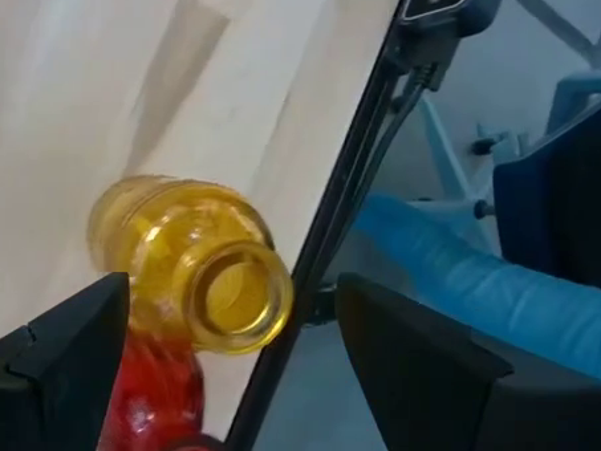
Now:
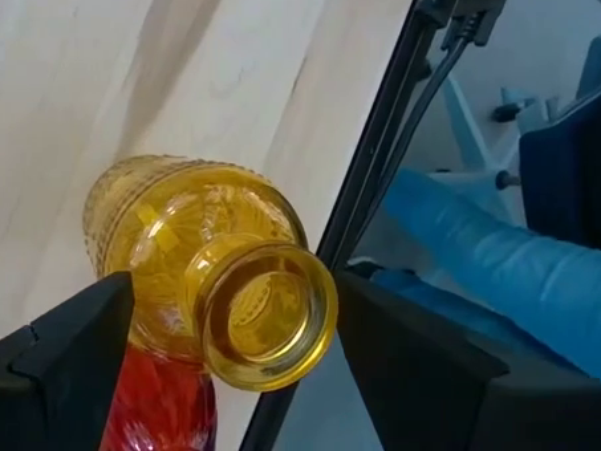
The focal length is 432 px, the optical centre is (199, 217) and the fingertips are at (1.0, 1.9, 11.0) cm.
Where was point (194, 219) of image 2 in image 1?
[184, 227]
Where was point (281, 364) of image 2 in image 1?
[252, 333]
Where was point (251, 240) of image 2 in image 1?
[226, 241]
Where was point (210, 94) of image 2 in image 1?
[204, 128]
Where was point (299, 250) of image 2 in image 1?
[264, 249]
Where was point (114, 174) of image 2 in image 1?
[117, 191]
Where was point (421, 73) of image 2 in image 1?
[387, 112]
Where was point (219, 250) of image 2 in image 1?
[201, 249]
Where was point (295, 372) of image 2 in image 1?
[263, 340]
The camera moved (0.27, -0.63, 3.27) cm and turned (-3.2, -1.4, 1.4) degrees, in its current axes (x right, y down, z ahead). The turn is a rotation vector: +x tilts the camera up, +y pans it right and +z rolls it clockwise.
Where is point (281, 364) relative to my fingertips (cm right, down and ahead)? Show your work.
Same point in image 1: (252, 333)
Lens distortion: small
Without the rotation = (252, 333) rotated by (3.2, 1.4, -1.4) degrees = (264, 306)
Shift in y = 306 - 364 = -58 px
Pixels from centre = 306 - 217 = 89 px
Depth = (focal length * move down - pixels from centre * move ahead) / shift = (432 * (-0.63) - 89 * 3.27) / (-58) = (-272.16 - 291.03) / (-58) = -563.19 / (-58) = 9.7 cm
Right of the camera = (x - centre x) * depth / focal length = (281 - 199) * 9.7 / 432 = 1.8 cm
Down from the camera = (y - centre y) * depth / focal length = (364 - 217) * 9.7 / 432 = 3.3 cm
Offset = (right, down, depth) - fingertips = (1.8, 3.3, 9.7) - (1.0, 1.9, 11.0) = (0.8, 1.4, -1.3) cm
If I closed now, would that point be between the fingertips? yes
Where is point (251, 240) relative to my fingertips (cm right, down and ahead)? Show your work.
Same point in image 1: (226, 241)
Lens distortion: small
Without the rotation = (226, 241) rotated by (3.2, 1.4, -1.4) degrees = (237, 216)
Shift in y = 216 - 240 = -24 px
Pixels from centre = 216 - 217 = -1 px
Depth = (focal length * move down - pixels from centre * move ahead) / shift = (432 * (-0.63) - (-1) * 3.27) / (-24) = (-272.16 - (-3.27)) / (-24) = -268.89 / (-24) = 11.2 cm
Right of the camera = (x - centre x) * depth / focal length = (251 - 199) * 11.2 / 432 = 1.3 cm
Down from the camera = (y - centre y) * depth / focal length = (240 - 217) * 11.2 / 432 = 0.6 cm
Offset = (right, down, depth) - fingertips = (1.3, 0.6, 11.2) - (1.0, 1.9, 11.0) = (0.3, -1.3, 0.2) cm
If I closed now, would that point be between the fingertips? maybe
